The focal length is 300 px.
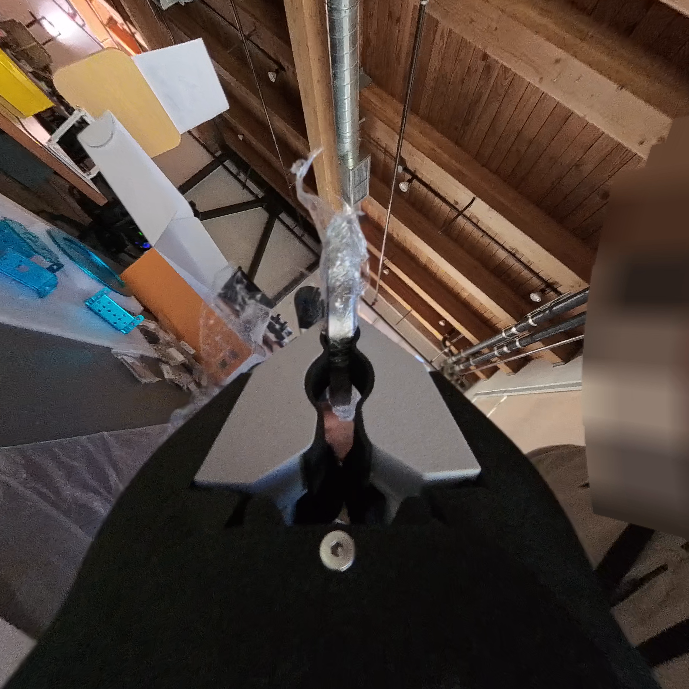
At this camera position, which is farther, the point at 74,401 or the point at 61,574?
the point at 74,401

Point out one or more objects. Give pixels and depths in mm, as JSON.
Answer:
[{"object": "wooden ceiling", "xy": [507, 122], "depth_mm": 2482}]

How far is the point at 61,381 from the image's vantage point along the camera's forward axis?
0.241 metres

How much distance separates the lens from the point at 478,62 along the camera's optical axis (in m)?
2.315

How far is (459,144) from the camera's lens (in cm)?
296.8

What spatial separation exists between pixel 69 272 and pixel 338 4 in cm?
296.4

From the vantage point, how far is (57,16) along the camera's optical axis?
495.9 centimetres

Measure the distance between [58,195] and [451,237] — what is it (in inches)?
195.81

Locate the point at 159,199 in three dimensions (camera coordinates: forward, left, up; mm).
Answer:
(583, 363, 285)

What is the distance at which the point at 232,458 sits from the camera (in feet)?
0.225

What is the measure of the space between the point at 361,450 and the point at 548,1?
2.918m

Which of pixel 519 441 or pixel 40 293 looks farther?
pixel 519 441

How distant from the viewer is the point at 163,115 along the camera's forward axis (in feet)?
3.491

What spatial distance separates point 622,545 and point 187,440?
1.250 feet

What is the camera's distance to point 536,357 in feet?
14.981

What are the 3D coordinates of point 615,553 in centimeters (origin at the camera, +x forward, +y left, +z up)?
(26.7, -24.2, -18.7)

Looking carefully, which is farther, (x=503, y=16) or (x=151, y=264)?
(x=503, y=16)

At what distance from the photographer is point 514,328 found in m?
3.546
